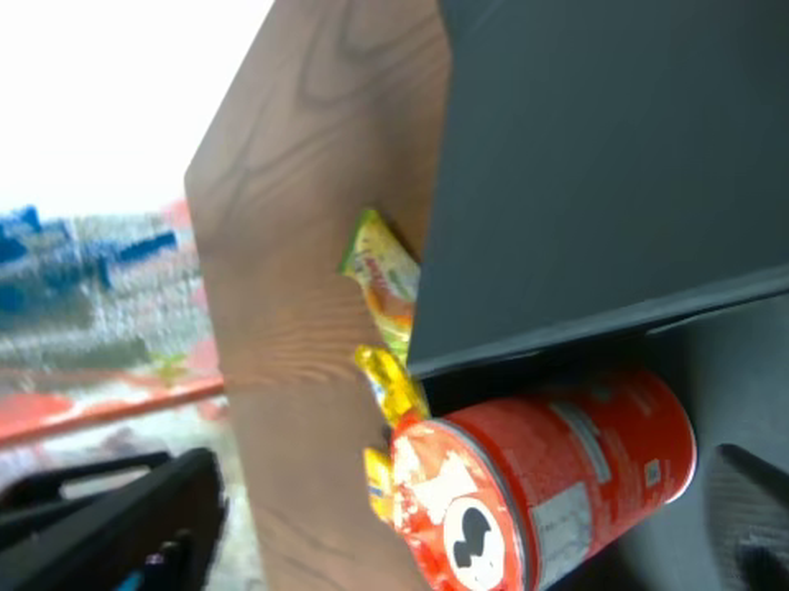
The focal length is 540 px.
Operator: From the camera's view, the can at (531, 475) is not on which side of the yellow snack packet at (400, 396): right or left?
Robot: Left
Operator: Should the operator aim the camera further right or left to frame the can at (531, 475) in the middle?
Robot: Right
